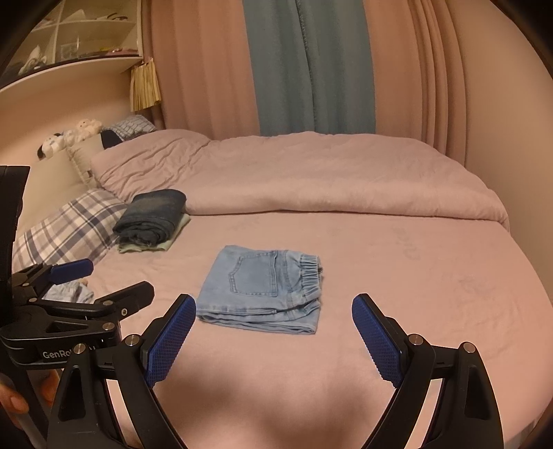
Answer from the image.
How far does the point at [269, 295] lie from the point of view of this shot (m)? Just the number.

0.369

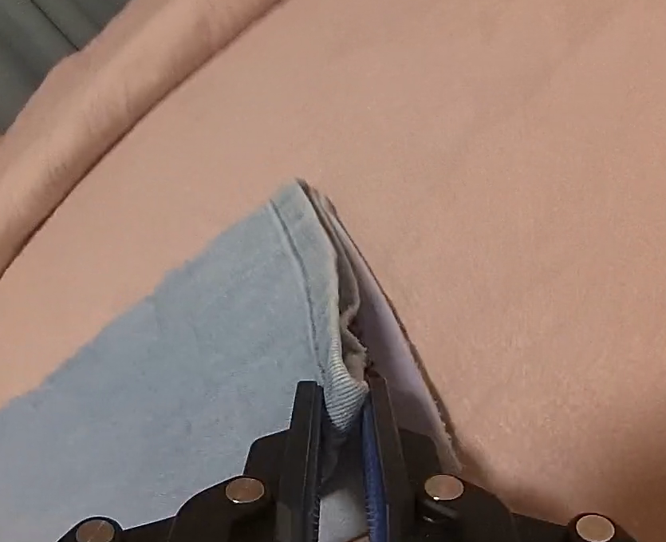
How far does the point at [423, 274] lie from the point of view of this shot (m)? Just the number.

0.169

